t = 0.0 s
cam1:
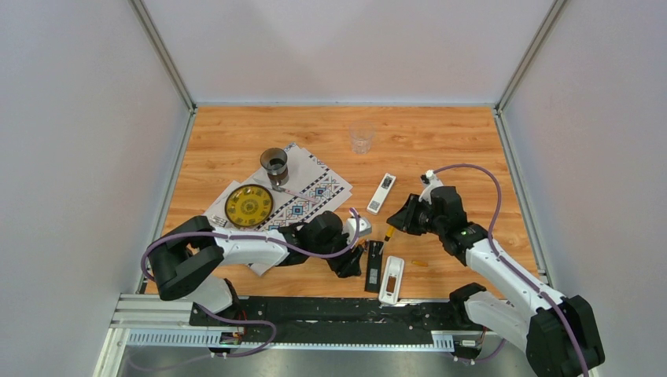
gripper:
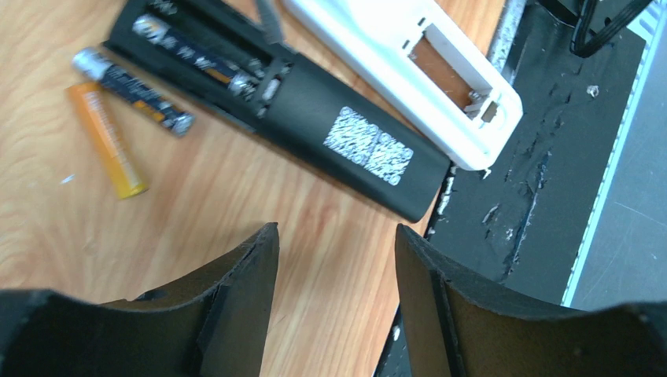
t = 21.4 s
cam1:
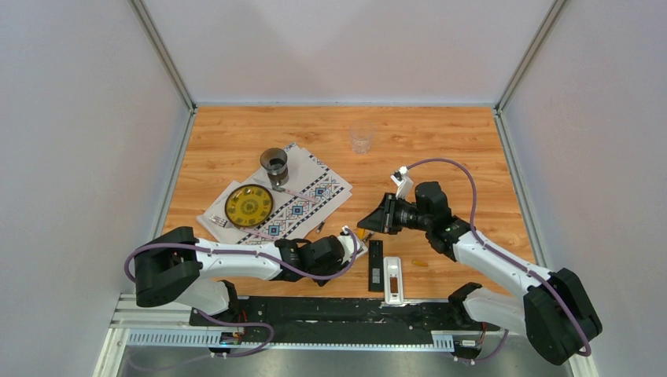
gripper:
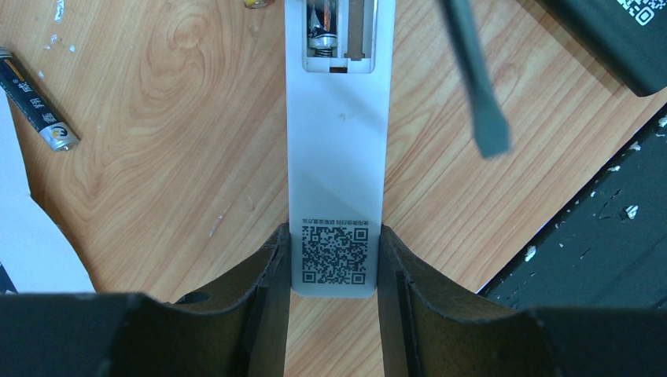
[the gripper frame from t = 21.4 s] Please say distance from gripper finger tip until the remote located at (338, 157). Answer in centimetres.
4.1
